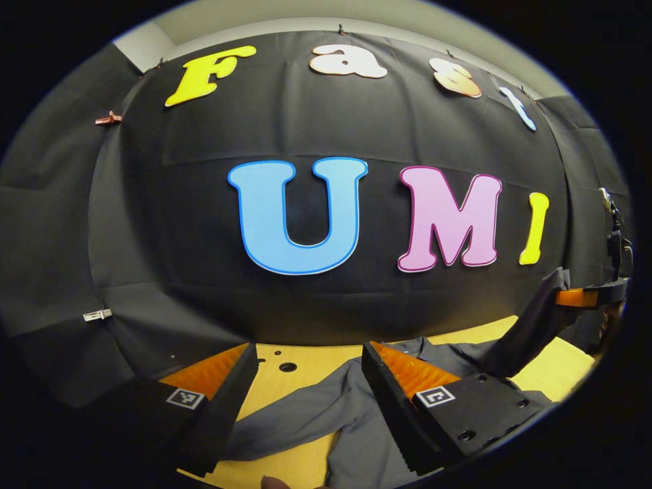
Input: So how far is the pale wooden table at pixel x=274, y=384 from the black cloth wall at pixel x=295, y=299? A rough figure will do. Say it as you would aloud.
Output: Twenty-nine centimetres
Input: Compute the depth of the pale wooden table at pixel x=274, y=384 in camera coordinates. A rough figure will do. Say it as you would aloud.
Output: Forty-seven centimetres
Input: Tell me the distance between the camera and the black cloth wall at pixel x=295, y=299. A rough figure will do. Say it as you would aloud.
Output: Fifty-eight centimetres
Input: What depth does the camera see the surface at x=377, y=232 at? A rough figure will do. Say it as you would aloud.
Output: Fifty-four centimetres
